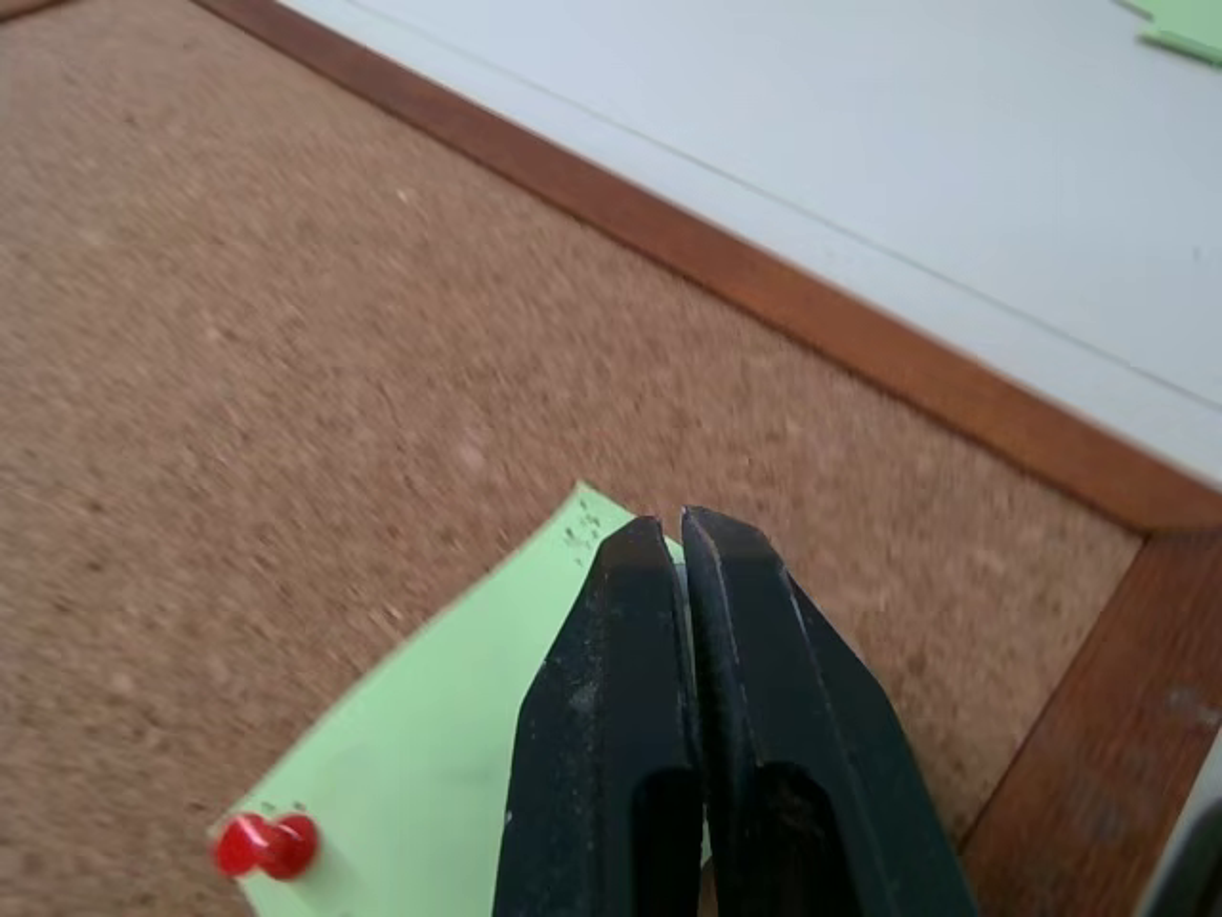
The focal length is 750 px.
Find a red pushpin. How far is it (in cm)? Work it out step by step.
Pixel: (264, 845)
Edge pixels: (216, 844), (318, 848)
Size in the image = sqrt((318 - 216)^2 + (848 - 844)^2) = 102 px
Actual size ≈ 1.3 cm
Distance = focal length * actual size / size in the image = 750 * 1.3 / 102 = 9.6 cm
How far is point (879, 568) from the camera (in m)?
0.121
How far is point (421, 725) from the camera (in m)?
0.107
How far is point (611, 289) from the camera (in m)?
0.164
